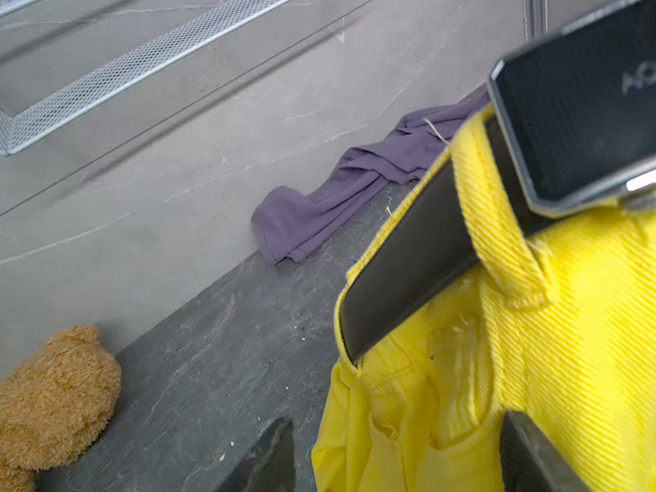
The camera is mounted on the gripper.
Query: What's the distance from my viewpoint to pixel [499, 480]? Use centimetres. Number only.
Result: 8.3
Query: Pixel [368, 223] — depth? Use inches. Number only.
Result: 21.9
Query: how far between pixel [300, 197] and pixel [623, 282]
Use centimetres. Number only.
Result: 54.0
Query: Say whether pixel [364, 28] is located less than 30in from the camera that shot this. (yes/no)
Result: yes
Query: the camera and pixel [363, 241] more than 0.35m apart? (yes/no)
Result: yes
